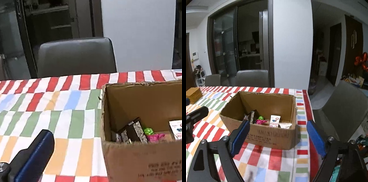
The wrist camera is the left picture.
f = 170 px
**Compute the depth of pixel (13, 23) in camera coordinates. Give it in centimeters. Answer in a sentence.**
Judging by eye, pixel (13, 23) is 151.7 centimeters from the camera.

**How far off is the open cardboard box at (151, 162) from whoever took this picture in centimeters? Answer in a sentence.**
Relative to the camera, the open cardboard box at (151, 162) sits at a depth of 23.9 centimeters.

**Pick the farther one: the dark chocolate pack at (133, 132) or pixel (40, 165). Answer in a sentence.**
Looking at the dark chocolate pack at (133, 132) and pixel (40, 165), the one further back is the dark chocolate pack at (133, 132).

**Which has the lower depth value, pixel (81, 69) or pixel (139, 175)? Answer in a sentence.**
Between pixel (81, 69) and pixel (139, 175), the one that comes first in depth is pixel (139, 175).

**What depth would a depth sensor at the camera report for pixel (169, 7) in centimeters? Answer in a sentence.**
Pixel (169, 7) appears at a camera distance of 117.1 centimeters.

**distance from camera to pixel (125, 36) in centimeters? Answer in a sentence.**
The depth of pixel (125, 36) is 135.9 centimeters.

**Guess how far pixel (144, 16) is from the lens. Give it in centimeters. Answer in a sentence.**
From the viewpoint of this photo, pixel (144, 16) is 124.3 centimeters away.

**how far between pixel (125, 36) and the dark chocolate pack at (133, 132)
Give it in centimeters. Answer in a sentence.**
The real-world distance between pixel (125, 36) and the dark chocolate pack at (133, 132) is approximately 115.3 centimeters.

